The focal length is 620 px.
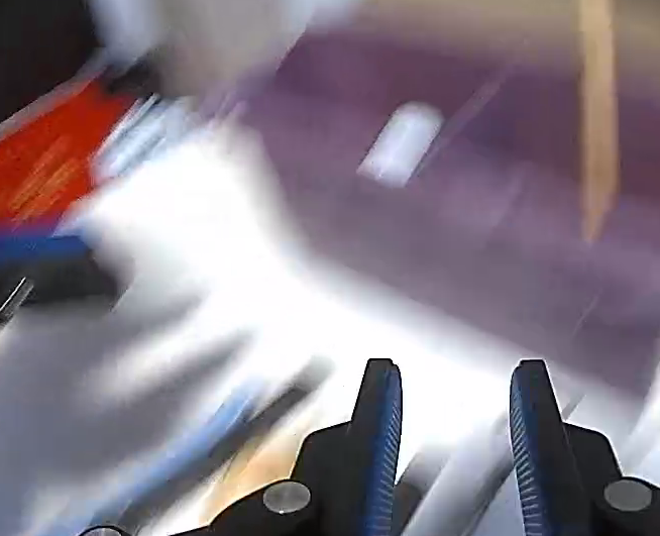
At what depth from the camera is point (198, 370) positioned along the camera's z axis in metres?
0.286

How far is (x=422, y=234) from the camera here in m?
0.198

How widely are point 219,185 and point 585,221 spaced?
0.852ft

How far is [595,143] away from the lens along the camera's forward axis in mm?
209

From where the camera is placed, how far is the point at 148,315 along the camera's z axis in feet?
1.038

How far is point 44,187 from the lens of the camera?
1.422 meters

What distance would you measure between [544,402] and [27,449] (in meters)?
0.268

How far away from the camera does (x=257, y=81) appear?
0.246m

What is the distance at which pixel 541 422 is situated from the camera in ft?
0.313

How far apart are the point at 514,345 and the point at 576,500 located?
5.68 inches

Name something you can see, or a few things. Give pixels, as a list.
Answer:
- holder [509,179]

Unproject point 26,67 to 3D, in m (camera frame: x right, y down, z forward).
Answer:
(-0.934, -0.563, 1.639)

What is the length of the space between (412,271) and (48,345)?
214mm

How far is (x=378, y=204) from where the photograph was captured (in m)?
0.200

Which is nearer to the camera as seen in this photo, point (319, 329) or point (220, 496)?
point (220, 496)

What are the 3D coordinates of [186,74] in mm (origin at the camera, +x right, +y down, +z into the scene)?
(-133, -168, 526)

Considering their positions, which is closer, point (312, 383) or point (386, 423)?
point (386, 423)
